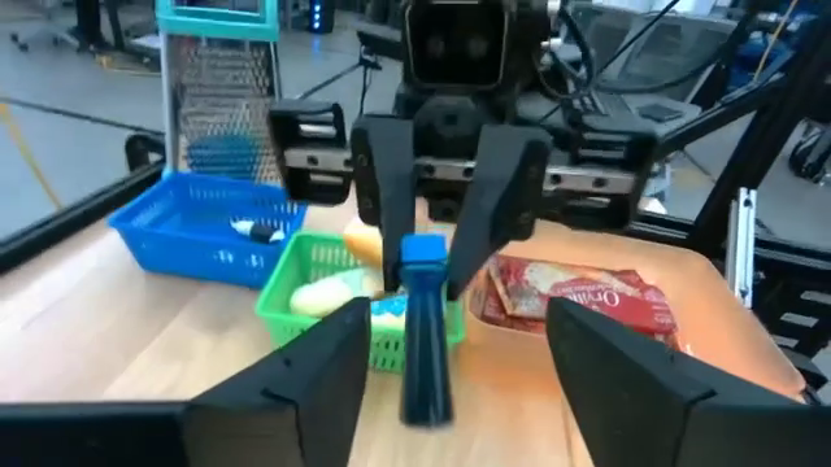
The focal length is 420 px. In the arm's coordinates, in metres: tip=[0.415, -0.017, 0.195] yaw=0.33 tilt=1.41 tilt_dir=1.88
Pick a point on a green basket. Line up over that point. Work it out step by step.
Green basket: at (316, 257)
Where the gripper would land: (437, 384)
Error right in the picture ≈ -0.083 m
Error up in the picture ≈ 0.247 m
Picture right, in the arm's axes = (cos(yaw), sin(yaw)) = (cos(0.33), sin(0.33)) = (0.946, 0.324)
Picture up, in the arm's axes = (-sin(yaw), cos(yaw)) = (-0.324, 0.946)
Move = error right × picture right + error up × picture up = -0.083 × (0.946, 0.324) + 0.247 × (-0.324, 0.946) = (-0.159, 0.207) m
New position = tip + move = (0.415, -0.017) + (-0.159, 0.207) = (0.256, 0.190) m
Length of the move = √((-0.159)² + 0.207²) = 0.261 m
Lined up before moving (within 0.02 m)? 0.261 ≥ 0.02, so no
